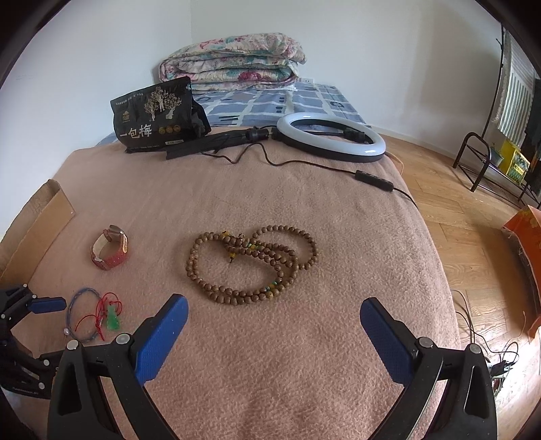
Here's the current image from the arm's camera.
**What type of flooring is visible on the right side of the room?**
Light wood flooring.

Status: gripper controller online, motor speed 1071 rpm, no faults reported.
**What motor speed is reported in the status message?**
The reported motor speed is 1071 rpm.

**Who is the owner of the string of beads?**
The photo cannot show that.

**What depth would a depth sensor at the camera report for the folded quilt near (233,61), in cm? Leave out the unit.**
73.2

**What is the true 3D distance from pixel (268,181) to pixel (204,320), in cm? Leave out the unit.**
21.2

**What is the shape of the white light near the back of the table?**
It is a ring.

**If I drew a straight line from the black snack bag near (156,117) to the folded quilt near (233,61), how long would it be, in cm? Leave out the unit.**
71.6

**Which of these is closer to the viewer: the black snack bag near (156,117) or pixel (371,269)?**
pixel (371,269)

